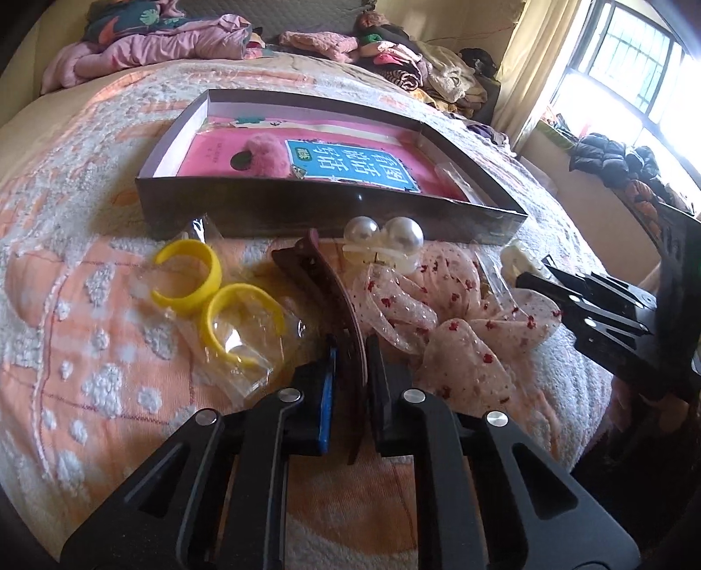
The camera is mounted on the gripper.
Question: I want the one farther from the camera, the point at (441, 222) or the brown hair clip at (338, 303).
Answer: the point at (441, 222)

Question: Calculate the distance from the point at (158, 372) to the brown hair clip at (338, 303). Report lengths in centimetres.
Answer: approximately 8.3 centimetres

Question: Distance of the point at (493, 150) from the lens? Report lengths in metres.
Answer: approximately 0.583 metres

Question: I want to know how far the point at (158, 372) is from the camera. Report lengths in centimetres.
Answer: approximately 8.4 centimetres

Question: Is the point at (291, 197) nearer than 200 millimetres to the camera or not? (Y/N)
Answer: Y

